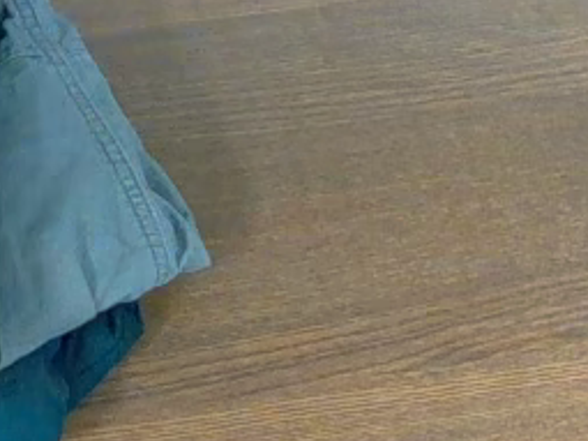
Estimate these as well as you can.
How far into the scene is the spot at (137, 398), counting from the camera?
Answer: I'd estimate 0.390m.
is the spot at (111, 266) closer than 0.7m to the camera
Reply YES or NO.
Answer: YES
